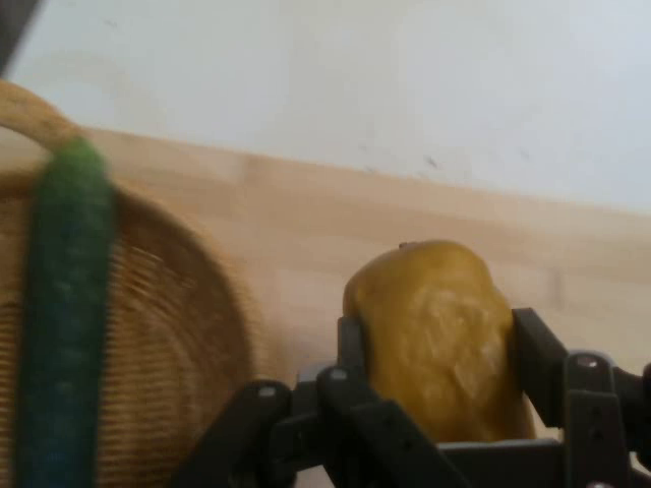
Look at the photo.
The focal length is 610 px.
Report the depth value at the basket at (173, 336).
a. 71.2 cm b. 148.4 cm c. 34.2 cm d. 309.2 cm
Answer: c. 34.2 cm
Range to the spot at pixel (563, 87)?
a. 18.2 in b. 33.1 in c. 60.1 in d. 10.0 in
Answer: a. 18.2 in
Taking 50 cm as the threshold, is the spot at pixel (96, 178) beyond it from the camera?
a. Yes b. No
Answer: b. No
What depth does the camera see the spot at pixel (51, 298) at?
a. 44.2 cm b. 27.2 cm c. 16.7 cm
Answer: b. 27.2 cm
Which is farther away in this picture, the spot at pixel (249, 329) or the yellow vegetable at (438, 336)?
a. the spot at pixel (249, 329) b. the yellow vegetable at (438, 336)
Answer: a. the spot at pixel (249, 329)
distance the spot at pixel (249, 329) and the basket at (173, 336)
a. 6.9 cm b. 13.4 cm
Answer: a. 6.9 cm
